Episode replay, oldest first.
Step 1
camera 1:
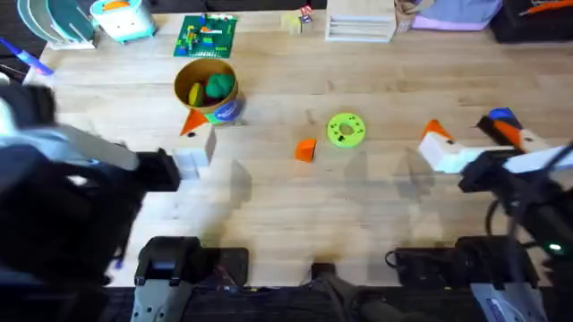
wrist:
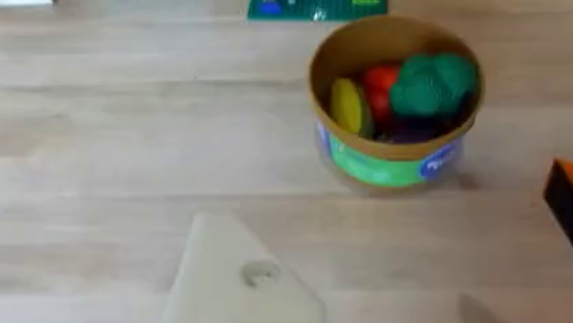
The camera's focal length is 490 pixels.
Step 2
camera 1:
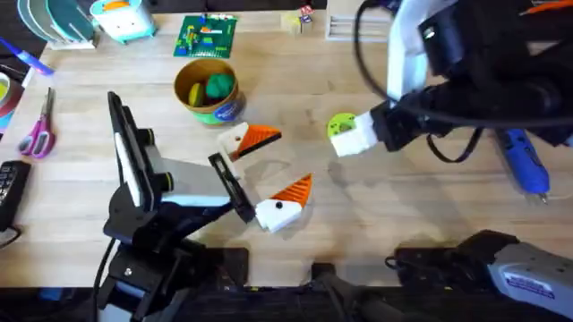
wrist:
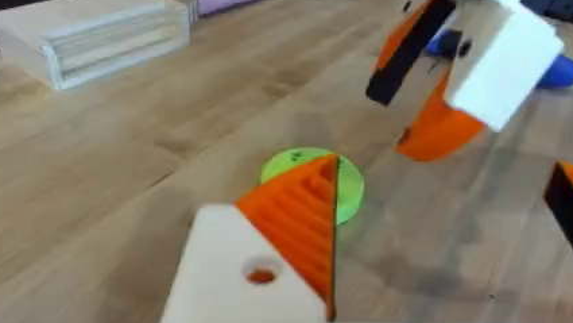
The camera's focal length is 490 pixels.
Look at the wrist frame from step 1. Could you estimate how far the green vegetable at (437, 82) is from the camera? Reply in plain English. Looks like 376 mm.
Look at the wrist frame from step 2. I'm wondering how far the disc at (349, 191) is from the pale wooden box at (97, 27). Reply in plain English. ~365 mm
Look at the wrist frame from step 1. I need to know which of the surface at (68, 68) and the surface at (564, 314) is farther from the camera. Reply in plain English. That would be the surface at (68, 68).
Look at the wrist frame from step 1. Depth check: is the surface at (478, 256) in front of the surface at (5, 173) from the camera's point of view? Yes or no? Yes.
